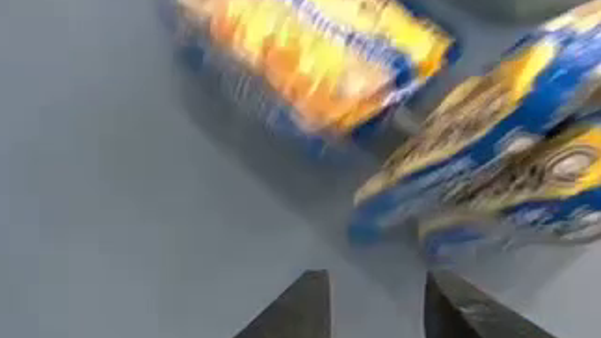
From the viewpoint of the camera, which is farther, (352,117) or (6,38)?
(6,38)

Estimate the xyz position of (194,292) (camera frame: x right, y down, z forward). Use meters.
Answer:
(-0.048, 0.057, 0.283)

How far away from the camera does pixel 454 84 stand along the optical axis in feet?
1.240

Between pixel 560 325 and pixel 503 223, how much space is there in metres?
0.088

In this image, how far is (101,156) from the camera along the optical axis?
1.065ft

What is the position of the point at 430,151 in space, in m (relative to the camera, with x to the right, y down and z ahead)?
(0.054, -0.007, 0.249)

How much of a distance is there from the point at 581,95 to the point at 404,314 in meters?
0.129

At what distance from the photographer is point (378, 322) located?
28.1 cm

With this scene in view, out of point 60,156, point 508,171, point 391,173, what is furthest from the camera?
point 60,156

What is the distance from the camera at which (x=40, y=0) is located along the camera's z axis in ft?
1.291

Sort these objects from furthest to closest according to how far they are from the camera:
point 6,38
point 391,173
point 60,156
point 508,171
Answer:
point 6,38, point 60,156, point 391,173, point 508,171

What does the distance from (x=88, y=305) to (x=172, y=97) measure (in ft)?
0.427

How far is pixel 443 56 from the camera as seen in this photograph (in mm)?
321

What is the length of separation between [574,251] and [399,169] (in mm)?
121

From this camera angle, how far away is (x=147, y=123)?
1.117 feet

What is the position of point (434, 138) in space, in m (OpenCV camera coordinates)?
(0.056, -0.013, 0.251)

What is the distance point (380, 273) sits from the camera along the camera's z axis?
0.296 meters

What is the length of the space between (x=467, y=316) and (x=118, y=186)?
0.849 feet

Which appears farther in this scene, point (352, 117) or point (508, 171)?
point (352, 117)

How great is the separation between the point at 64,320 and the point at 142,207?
0.216 ft

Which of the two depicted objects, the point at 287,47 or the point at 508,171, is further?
the point at 287,47

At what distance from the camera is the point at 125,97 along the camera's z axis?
1.148 ft

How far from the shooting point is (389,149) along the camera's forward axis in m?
0.343
